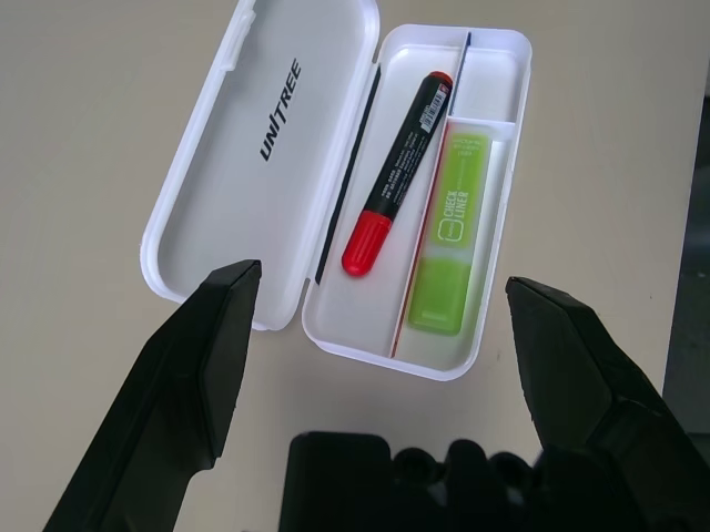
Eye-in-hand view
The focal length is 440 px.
Operator: Kindly provide the distance between the spot at (x=61, y=435) and the marker at (x=396, y=166). Answer in cm. Reply in plain English. Write "not visible" for anything that's not in the picture.
Robot: approx 23.5 cm
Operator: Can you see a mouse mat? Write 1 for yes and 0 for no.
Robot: 0
Operator: how far away is the spot at (x=66, y=466) from the camera in this shot
Answer in cm. Reply in plain English.
Robot: Around 23.3 cm.
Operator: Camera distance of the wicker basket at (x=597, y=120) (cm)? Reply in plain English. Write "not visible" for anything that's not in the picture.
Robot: not visible
